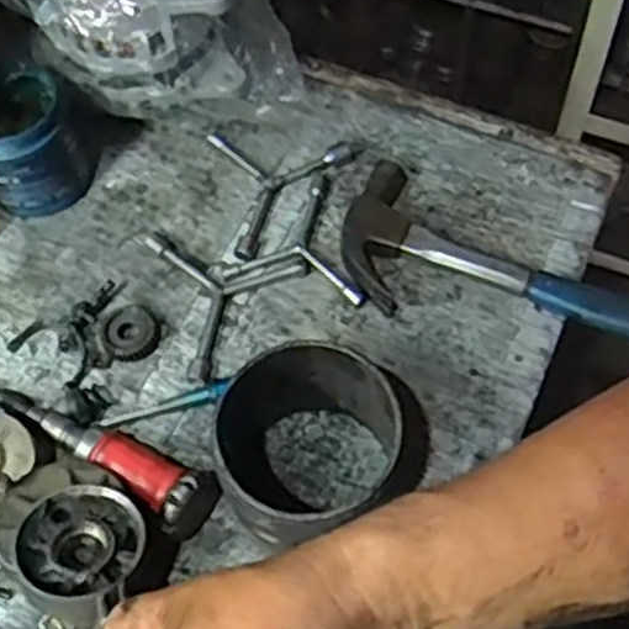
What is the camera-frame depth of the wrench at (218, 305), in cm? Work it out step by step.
Opposite edges: (140, 238), (308, 270)
Physical size across the line of sight: about 13.9 cm
Apparent size = sqrt((308 - 140)^2 + (270 - 238)^2) = 171 px
Focal length: about 910 px
Depth = focal length * physical size / apparent size = 910 * 13.9 / 171 = 74.0 cm
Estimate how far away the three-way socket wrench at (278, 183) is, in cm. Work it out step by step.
Opposite edges: (211, 145), (361, 146)
Physical size across the line of sight: about 12.8 cm
Apparent size = sqrt((361 - 211)^2 + (146 - 145)^2) = 150 px
Depth = focal length * physical size / apparent size = 910 * 12.8 / 150 = 77.7 cm
